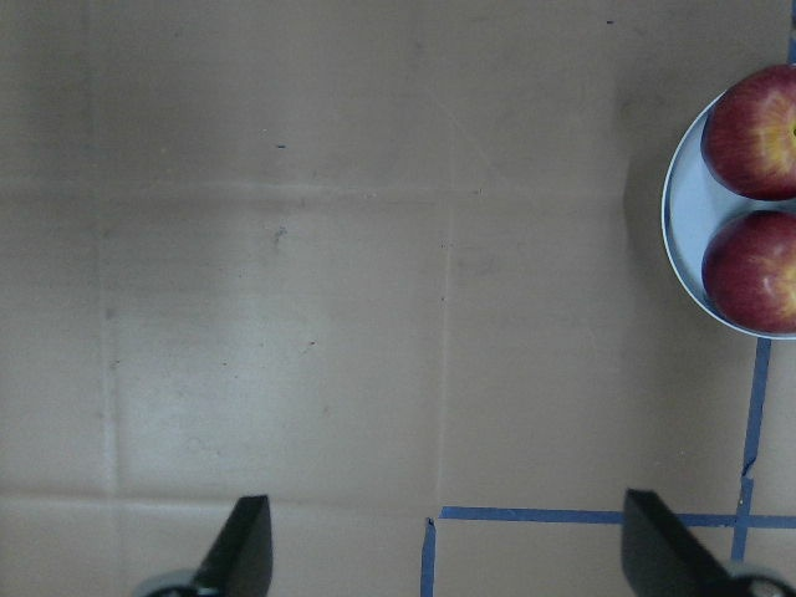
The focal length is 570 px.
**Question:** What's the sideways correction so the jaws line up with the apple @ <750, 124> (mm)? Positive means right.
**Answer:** 188

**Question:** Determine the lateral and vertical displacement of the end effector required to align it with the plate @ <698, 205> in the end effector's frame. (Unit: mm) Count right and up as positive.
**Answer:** (191, 100)

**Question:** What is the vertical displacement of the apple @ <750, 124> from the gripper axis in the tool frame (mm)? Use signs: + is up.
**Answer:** 142

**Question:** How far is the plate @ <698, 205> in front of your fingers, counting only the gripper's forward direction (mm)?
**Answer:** 242

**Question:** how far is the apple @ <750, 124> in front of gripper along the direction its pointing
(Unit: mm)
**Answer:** 181

